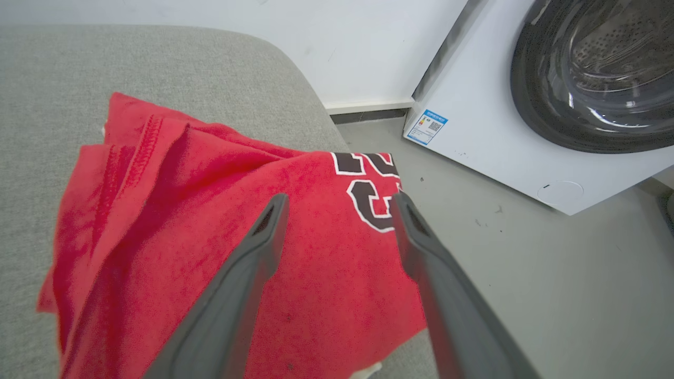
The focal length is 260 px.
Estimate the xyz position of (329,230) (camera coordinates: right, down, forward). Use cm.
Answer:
(-0.4, 2.6, 15.1)

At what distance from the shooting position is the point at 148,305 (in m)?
0.107

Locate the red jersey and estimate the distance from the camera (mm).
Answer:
(174,200), 130 mm

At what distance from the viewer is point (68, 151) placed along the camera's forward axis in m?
0.149

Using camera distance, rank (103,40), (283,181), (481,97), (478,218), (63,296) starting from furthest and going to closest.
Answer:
(478,218), (481,97), (103,40), (283,181), (63,296)

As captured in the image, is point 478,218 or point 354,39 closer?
point 354,39

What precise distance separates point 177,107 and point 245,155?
0.316 feet

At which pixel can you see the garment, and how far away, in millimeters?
[185,227], 127 millimeters

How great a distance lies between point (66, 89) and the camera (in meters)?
0.174

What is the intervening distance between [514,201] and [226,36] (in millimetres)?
973

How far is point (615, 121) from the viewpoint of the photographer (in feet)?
1.812

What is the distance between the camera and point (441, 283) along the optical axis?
68 mm

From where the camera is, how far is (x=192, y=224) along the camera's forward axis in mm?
129

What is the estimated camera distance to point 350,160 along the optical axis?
0.178 meters

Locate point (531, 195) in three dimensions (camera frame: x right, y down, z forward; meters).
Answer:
(0.666, 0.030, 0.858)

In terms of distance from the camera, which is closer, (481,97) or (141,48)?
(141,48)

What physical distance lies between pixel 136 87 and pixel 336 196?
181 millimetres

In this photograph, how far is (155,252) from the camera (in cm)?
11.8

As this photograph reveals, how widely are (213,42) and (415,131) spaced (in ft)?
2.205
